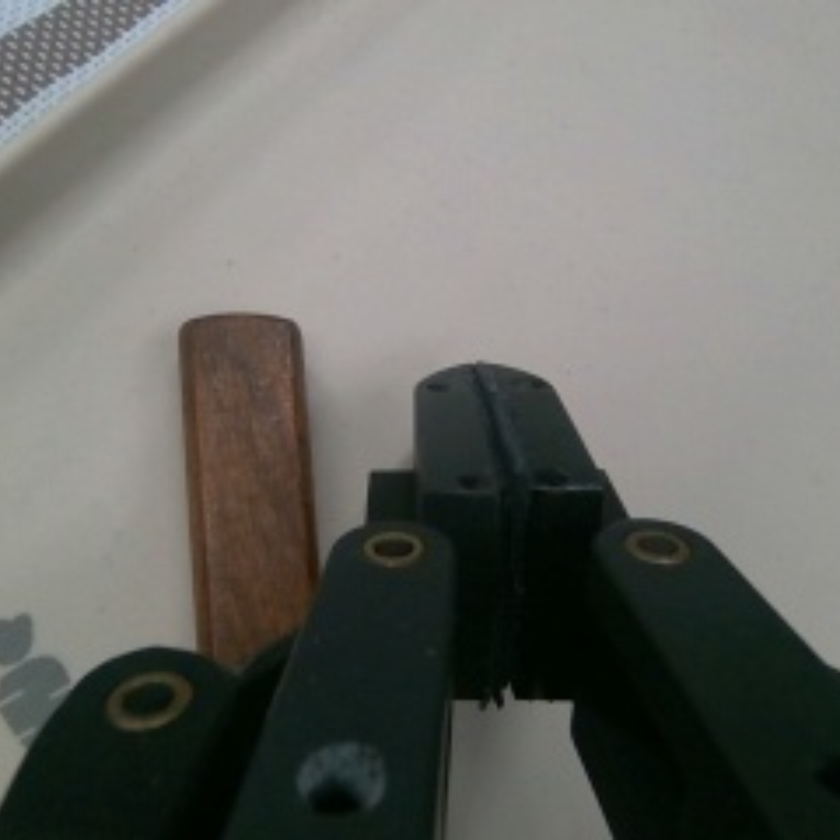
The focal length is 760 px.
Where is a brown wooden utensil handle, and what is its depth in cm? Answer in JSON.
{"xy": [246, 474], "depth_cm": 9.7}
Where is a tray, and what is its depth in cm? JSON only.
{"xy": [740, 211], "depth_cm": 14.3}
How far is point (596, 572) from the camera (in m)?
0.069
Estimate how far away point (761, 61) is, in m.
0.158
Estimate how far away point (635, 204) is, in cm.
13.7
